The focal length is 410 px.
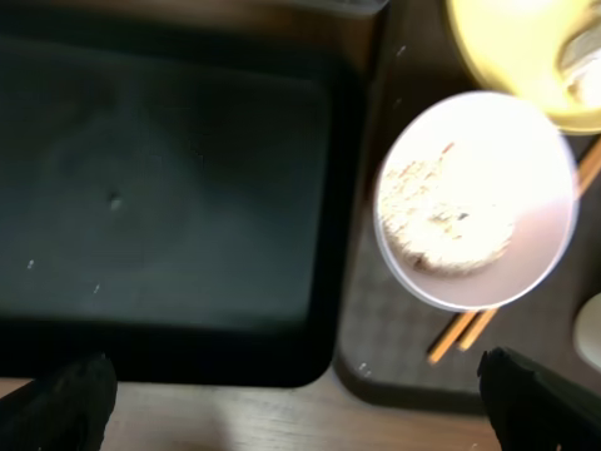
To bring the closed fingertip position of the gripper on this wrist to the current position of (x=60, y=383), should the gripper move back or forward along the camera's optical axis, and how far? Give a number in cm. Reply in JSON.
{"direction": "back", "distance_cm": 2.1}

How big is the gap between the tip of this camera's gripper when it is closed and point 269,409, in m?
0.191

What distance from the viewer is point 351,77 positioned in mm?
244

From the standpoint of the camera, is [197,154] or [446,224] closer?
[197,154]

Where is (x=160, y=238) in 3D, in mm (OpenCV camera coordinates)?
(-84, 8, 242)

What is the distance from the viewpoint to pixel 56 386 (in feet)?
0.240

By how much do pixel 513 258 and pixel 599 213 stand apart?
0.087 m

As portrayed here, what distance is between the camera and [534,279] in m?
0.244

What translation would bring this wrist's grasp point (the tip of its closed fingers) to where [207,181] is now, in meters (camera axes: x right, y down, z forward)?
(-0.054, -0.060, 0.148)

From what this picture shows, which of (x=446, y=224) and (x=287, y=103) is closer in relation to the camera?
(x=287, y=103)

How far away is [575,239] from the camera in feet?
0.946

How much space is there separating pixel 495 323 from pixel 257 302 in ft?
0.549

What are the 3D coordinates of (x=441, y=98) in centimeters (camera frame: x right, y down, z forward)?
(9.0, -8.1, 26.1)

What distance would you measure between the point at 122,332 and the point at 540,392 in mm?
231

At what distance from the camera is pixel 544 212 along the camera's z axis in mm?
247

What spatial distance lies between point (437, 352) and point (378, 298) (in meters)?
0.058

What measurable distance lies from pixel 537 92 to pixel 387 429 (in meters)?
0.248

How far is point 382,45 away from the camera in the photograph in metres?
0.251

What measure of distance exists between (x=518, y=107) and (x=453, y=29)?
7.0 centimetres

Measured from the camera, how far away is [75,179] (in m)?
0.231

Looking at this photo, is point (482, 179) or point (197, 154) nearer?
point (197, 154)

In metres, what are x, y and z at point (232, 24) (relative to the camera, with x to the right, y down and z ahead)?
(-0.040, -0.118, 0.238)

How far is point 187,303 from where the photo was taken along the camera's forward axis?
24.9 centimetres

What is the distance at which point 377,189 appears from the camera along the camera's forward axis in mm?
228

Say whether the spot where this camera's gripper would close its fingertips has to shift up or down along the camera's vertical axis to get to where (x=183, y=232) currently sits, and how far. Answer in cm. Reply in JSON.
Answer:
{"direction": "up", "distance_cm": 3.0}
